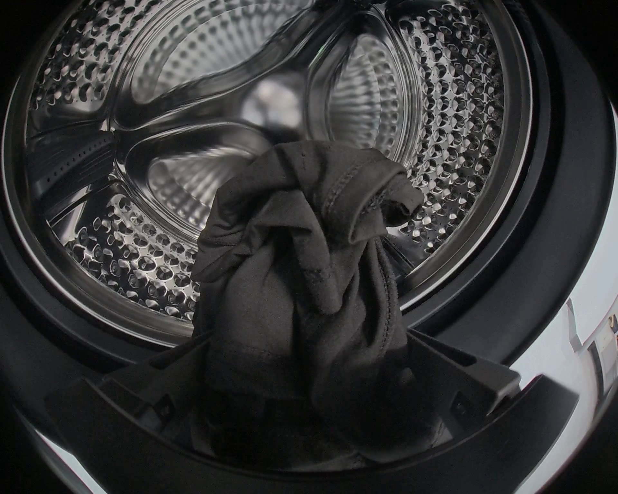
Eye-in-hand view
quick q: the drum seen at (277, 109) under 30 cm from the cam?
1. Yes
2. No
1.
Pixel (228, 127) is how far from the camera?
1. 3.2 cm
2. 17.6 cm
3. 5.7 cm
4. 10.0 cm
2.
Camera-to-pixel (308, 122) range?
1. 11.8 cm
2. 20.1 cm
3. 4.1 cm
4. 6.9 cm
2.
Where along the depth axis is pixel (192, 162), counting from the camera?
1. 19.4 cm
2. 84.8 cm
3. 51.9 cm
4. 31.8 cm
1.
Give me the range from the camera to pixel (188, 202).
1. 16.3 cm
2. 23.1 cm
2.
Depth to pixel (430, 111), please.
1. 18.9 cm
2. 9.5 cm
1.
